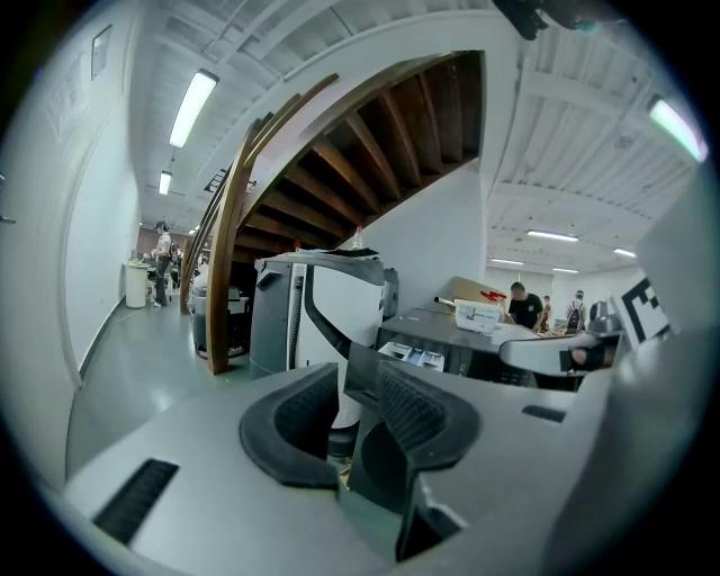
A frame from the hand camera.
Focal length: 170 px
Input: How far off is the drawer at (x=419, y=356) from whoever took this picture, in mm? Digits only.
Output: 411
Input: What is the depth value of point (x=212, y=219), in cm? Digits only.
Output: 142.5
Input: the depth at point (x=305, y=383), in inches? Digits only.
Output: 3.3
